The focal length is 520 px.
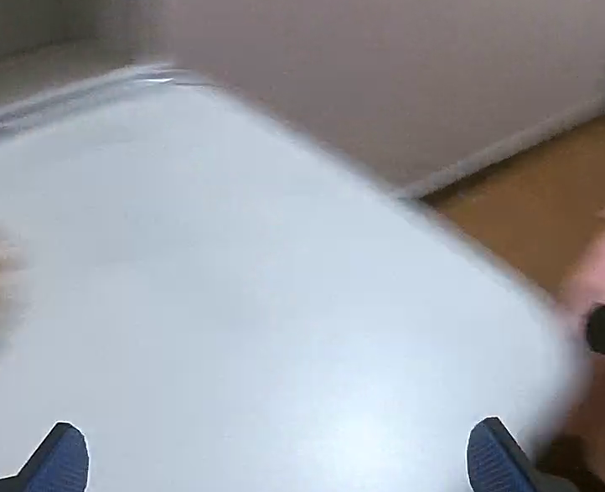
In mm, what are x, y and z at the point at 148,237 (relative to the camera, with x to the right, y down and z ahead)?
(-80, -5, 262)

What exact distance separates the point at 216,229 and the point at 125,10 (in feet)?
0.96

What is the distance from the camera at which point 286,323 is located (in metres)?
0.23

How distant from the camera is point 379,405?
199 millimetres

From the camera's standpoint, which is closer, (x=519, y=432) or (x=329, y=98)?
(x=519, y=432)

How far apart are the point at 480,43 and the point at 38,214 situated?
123.2 cm

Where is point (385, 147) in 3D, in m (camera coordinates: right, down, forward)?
(0.193, -0.231, 1.182)

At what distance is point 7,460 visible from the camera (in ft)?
0.52

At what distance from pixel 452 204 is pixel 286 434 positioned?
1434mm

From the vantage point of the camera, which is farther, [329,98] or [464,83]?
[464,83]

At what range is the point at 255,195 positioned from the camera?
0.30 metres

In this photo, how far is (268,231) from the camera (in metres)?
0.28

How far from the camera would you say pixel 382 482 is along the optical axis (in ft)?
0.57

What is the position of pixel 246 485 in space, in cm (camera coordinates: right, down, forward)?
(-1.9, 8.4, 16.7)

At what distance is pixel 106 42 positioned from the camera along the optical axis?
1.593 ft

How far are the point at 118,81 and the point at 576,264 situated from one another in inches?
54.32

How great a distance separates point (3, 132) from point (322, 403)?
12.37 inches

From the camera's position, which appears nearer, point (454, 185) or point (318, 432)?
point (318, 432)

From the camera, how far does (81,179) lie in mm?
298

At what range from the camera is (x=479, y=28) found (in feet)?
3.85

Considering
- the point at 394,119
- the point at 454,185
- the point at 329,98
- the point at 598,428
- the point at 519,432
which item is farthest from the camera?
the point at 454,185

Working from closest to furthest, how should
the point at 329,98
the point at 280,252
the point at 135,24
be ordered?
the point at 280,252 < the point at 135,24 < the point at 329,98

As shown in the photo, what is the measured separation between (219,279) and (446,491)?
0.14 metres
